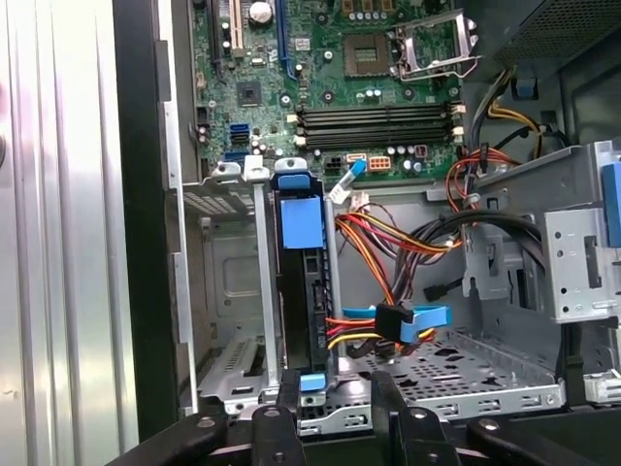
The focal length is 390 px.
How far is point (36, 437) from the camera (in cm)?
34.2
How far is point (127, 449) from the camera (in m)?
0.347
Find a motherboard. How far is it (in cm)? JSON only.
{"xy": [298, 80], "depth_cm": 35.4}
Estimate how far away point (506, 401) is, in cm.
19.5
